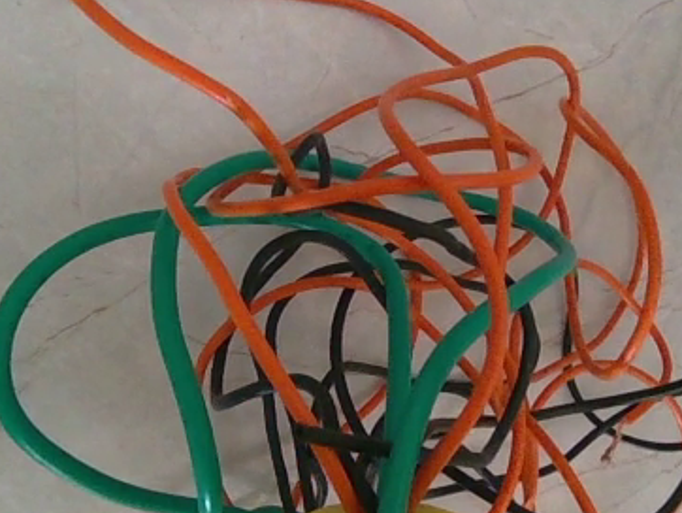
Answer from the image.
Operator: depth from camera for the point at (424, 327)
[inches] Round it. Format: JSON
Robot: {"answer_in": 6}
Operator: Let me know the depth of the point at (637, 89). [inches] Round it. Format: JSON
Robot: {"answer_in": 6}
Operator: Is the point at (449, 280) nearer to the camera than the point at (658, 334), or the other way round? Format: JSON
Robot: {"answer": "point at (449, 280)"}
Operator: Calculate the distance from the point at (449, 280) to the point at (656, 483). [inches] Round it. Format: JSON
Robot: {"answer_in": 3}
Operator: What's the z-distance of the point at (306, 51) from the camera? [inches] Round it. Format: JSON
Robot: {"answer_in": 5}
